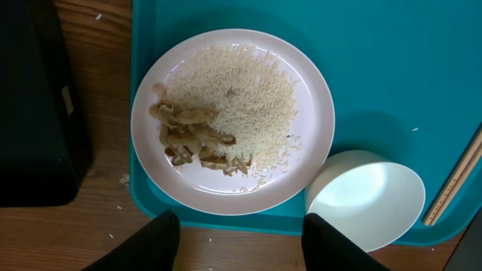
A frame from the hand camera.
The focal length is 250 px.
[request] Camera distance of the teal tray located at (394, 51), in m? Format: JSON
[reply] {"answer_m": 0.224}
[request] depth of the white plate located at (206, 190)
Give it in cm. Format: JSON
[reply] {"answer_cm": 26.5}
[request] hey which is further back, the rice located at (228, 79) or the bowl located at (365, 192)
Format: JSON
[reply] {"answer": "bowl"}
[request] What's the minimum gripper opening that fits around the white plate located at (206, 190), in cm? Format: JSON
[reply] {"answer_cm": 18.1}
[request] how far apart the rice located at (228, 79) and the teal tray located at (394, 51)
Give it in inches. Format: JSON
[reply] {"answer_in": 6.1}
